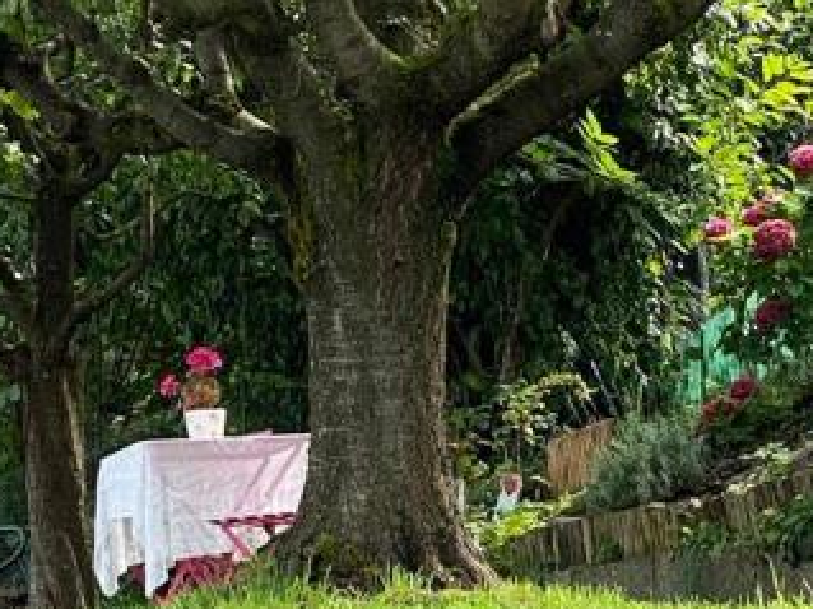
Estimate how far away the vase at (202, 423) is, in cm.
931.2
